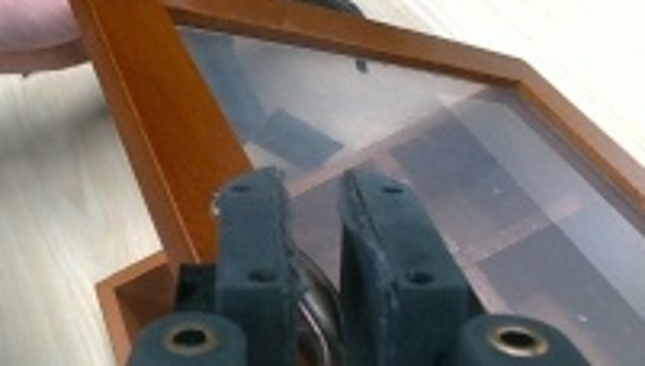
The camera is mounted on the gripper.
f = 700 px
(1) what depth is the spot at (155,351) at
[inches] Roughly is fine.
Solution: The depth is 3 in.
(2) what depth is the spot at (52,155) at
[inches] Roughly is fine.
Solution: The depth is 16 in.
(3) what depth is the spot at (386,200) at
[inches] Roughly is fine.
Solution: The depth is 4 in.
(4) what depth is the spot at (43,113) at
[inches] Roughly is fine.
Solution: The depth is 17 in.
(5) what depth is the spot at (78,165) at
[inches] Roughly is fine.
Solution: The depth is 16 in.
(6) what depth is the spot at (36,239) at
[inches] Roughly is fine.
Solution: The depth is 14 in.
